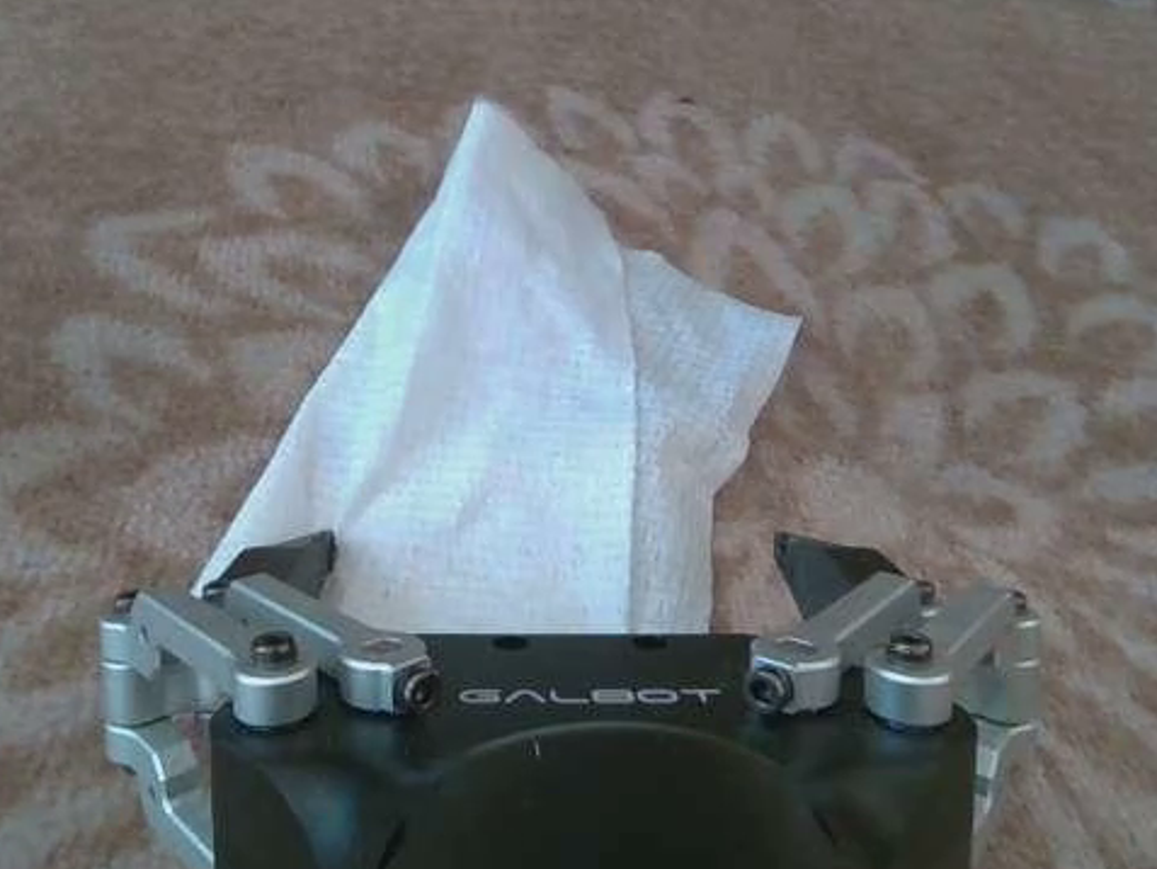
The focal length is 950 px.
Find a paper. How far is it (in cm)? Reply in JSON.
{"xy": [513, 447], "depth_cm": 23.3}
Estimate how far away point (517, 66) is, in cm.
41.1
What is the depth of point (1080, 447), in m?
0.288
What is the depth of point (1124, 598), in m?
0.246
